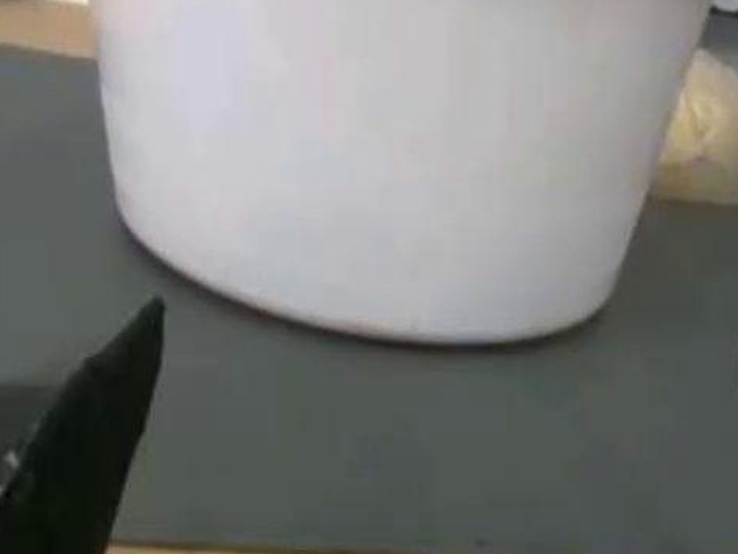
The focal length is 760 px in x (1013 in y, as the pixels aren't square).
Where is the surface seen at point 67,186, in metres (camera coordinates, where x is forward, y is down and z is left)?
(0.281, -0.025, 0.110)

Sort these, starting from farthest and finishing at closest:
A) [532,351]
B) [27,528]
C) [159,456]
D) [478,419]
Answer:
[532,351] → [478,419] → [159,456] → [27,528]

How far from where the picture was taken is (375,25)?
0.582 ft

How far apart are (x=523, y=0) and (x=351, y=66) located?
4.1 cm

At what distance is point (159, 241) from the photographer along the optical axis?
9.00 inches

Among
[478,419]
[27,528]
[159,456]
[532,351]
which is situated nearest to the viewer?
[27,528]

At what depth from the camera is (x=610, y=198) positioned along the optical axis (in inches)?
8.80

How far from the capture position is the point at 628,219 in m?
0.241

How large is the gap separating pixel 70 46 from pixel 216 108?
1.254 ft

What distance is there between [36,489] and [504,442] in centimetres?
12.3

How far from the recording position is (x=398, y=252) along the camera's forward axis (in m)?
0.201

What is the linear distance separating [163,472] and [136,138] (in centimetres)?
9.3

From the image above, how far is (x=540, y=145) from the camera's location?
0.645 ft

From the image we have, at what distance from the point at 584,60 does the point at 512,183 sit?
2.9cm

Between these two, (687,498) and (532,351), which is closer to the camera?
(687,498)

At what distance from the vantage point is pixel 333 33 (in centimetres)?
17.9

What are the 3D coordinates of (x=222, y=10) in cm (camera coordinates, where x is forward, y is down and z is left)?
(18.6, -4.8, 3.5)

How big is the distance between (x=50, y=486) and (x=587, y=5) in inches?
5.80

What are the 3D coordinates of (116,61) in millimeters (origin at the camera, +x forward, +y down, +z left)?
(222, -46, 72)

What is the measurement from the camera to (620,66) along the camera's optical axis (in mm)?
199

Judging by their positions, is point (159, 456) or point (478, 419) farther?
point (478, 419)

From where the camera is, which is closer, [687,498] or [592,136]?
[687,498]

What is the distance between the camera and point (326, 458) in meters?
0.171
